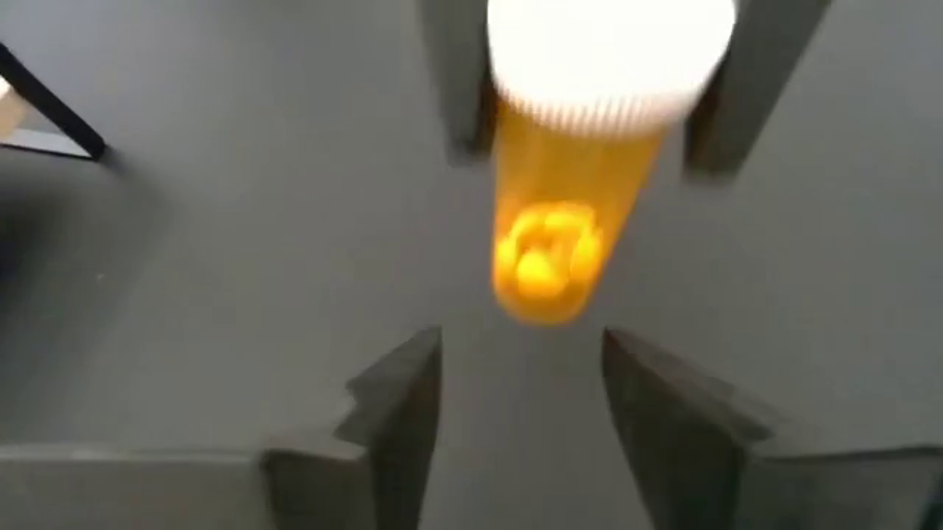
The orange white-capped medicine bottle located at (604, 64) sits 7.2 centimetres from the gripper's fingertips.
